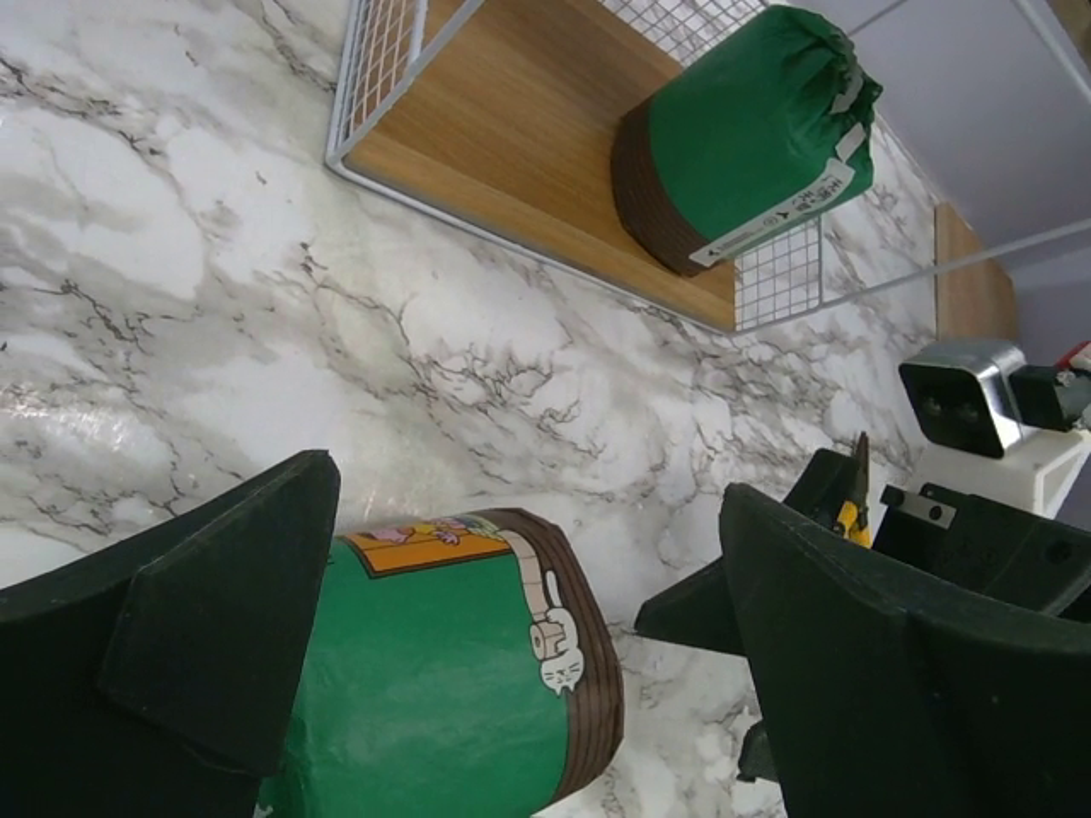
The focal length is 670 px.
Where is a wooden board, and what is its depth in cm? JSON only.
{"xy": [498, 137], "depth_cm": 36.2}
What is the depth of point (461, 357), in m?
0.343
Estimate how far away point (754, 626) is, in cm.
12.4
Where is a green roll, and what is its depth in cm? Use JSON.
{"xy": [747, 145], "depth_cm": 35.0}
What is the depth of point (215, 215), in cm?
27.6
